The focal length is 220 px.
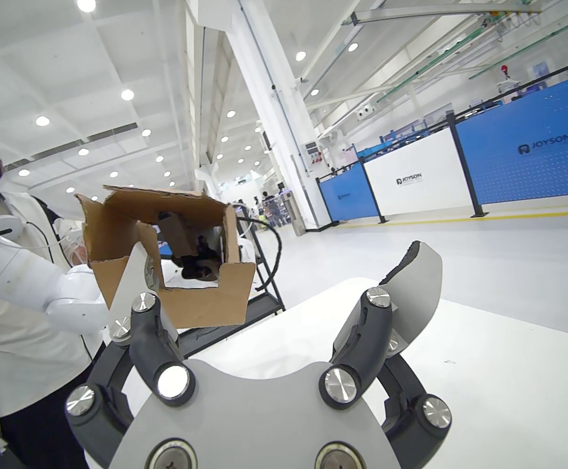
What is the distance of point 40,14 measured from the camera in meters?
1.988

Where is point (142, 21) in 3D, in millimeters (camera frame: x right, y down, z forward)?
(-1979, -2994, 2792)

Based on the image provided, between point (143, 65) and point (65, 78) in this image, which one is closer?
point (65, 78)

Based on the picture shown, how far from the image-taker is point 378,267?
2.192m

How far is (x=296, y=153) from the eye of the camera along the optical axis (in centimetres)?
412.9

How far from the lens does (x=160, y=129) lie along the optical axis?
5026 mm

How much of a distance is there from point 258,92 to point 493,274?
3946 millimetres

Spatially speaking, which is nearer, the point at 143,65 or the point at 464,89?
the point at 143,65

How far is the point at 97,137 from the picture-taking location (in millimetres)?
4367

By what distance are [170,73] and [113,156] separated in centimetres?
265.0

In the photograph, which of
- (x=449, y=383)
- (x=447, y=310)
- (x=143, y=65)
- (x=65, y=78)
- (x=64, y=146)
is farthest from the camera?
(x=64, y=146)

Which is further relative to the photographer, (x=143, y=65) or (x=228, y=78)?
(x=228, y=78)

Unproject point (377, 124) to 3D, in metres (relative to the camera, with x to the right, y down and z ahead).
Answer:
(2.407, -2.918, 6.074)

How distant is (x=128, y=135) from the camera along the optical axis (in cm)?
472.5

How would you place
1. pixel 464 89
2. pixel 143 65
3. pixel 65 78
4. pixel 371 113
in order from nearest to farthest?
pixel 65 78 < pixel 143 65 < pixel 464 89 < pixel 371 113

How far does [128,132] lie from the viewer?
4.639 m

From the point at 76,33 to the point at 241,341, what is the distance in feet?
13.978

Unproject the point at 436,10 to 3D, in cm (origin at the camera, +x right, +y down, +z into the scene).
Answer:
(271.7, -394.4, 376.6)

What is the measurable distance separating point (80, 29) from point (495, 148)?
4953 millimetres

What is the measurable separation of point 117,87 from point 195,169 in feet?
8.746

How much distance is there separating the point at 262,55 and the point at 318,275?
3460 mm

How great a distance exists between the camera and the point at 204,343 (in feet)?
4.240

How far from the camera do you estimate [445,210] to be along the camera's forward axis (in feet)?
9.583
